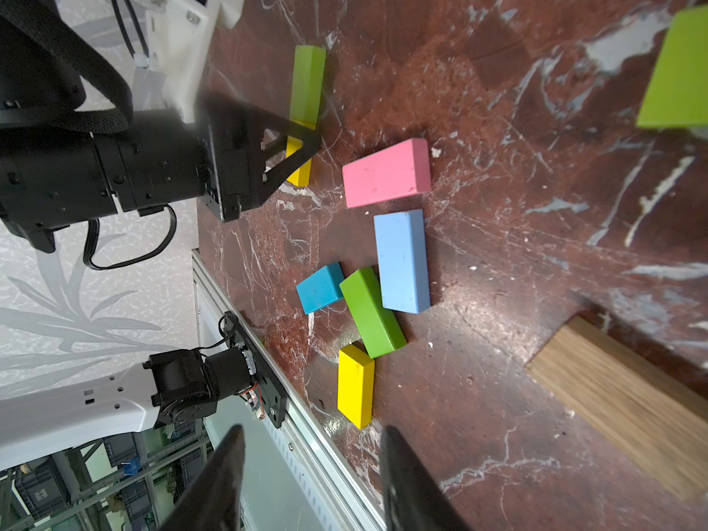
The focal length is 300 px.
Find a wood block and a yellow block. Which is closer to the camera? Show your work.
Wood block: at (640, 426), depth ~ 11.3 cm
Yellow block: at (354, 362), depth ~ 24.7 cm
Compare the depths: 11.3 < 24.7
Answer: wood block
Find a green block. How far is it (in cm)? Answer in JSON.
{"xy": [375, 319], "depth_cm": 21.8}
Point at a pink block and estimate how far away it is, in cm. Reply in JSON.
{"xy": [386, 175], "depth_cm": 18.7}
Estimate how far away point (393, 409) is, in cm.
24.1
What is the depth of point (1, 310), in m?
0.532
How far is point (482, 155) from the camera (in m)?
0.154
